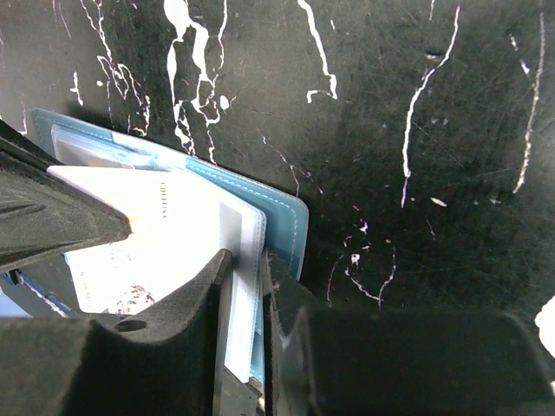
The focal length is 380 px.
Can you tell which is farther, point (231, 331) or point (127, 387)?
point (231, 331)

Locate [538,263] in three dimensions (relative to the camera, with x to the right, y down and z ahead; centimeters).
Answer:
(7.0, 1.5, 10.3)

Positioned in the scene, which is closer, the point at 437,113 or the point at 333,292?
the point at 437,113

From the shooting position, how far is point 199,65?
0.135 m

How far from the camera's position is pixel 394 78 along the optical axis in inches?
4.05

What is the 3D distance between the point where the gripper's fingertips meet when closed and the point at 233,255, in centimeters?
0.4

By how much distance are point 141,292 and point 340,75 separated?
15.2 cm

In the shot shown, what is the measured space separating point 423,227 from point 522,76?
1.86 inches

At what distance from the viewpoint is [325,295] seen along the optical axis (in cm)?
14.9

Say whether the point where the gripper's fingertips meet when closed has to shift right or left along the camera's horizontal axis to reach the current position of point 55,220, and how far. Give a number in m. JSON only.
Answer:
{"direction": "left", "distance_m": 0.080}

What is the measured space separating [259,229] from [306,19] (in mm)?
71

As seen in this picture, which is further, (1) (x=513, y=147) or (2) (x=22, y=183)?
(2) (x=22, y=183)

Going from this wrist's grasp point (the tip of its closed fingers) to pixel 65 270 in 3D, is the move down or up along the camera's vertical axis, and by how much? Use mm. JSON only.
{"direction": "down", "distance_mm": 30}

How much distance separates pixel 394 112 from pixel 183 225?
98 mm

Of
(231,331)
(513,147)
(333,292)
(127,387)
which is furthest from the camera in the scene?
(231,331)

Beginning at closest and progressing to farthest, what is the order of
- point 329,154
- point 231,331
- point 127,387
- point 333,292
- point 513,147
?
point 127,387 < point 513,147 < point 329,154 < point 333,292 < point 231,331

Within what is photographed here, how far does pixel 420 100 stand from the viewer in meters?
0.102

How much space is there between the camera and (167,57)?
0.141 meters

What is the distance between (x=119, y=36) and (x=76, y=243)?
0.294ft

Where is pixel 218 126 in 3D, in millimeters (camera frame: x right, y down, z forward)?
(-23, -31, 142)

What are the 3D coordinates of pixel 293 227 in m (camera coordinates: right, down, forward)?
(0.006, 0.007, 0.138)

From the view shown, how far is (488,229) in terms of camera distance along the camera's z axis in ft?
0.348

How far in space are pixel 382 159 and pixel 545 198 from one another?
0.042 m

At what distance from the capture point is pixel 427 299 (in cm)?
12.6

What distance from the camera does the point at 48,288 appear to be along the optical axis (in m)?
0.322

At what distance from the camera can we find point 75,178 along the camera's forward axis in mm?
155

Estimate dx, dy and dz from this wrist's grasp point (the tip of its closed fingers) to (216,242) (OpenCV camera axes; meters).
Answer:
(-0.012, -0.005, 0.004)
